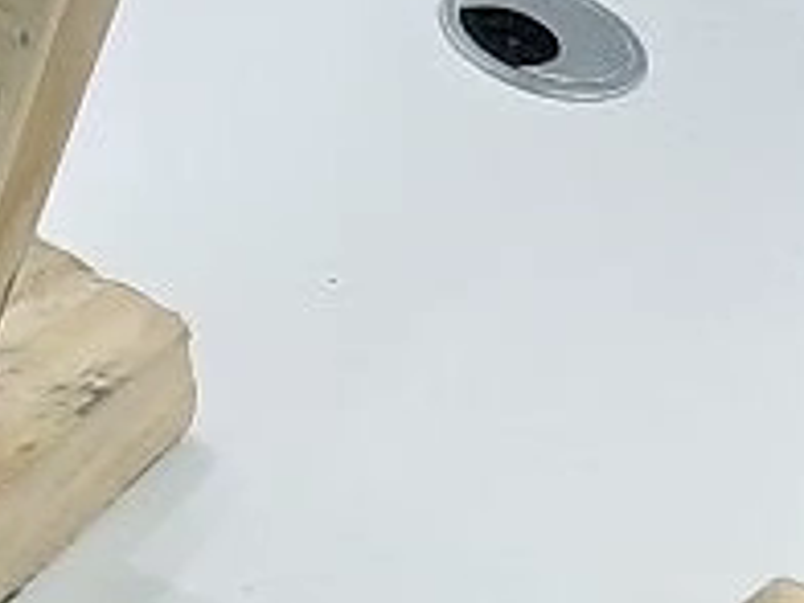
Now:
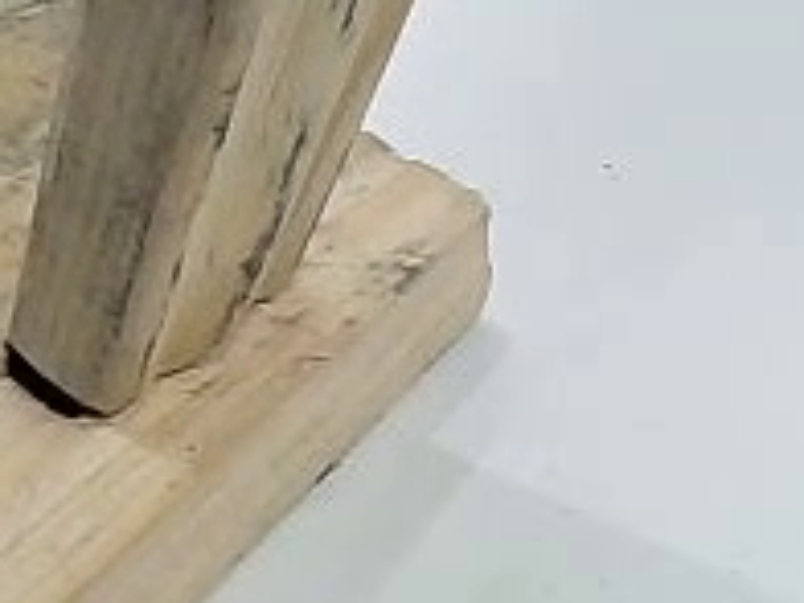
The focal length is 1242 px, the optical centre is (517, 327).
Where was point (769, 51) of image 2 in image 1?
[497, 168]
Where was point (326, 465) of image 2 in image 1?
[4, 593]
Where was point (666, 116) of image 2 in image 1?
[392, 232]
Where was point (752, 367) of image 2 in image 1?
[458, 477]
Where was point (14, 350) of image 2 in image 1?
out of view
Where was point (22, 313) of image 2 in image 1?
out of view
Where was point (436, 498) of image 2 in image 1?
out of view
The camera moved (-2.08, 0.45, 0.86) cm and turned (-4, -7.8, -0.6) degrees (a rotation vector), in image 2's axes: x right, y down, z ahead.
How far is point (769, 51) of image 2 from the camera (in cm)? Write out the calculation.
Same point in image 1: (497, 168)
Lens distortion: small
With the camera's turn undone = (497, 168) rotated by (4, 7.8, 0.6) degrees = (670, 78)
Shift in x = 670 - 769 = -99 px
Pixels from centre = 670 - 517 = 153 px
Depth = (focal length · move right - pixels from centre · move ahead) / shift = (1242 · (-2.08) - 153 · 0.86) / (-99) = (-2583.36 - 131.58) / (-99) = -2714.94 / (-99) = 27.4 cm
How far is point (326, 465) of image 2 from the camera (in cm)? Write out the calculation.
Same point in image 1: (4, 593)
Lens distortion: small
With the camera's turn undone = (4, 593) rotated by (4, 7.8, 0.6) degrees = (195, 489)
Shift in x = 195 - 326 = -131 px
Pixels from centre = 195 - 517 = -322 px
Depth = (focal length · move right - pixels from centre · move ahead) / shift = (1242 · (-2.08) - (-322) · 0.86) / (-131) = (-2583.36 - (-276.92)) / (-131) = -2306.44 / (-131) = 17.6 cm
